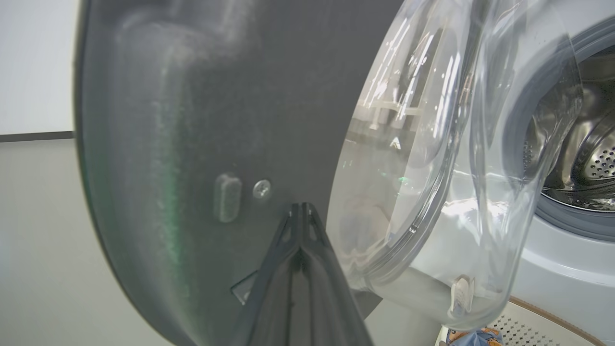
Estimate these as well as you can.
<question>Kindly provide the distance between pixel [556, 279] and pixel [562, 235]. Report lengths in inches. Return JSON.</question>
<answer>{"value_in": 3.4}</answer>
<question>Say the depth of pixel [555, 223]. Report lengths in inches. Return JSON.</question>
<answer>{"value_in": 15.1}</answer>
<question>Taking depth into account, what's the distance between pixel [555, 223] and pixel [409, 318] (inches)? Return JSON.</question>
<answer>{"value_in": 13.3}</answer>
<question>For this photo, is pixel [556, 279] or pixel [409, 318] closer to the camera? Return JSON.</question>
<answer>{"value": "pixel [556, 279]"}</answer>
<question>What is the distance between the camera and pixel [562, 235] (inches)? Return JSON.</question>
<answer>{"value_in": 15.0}</answer>
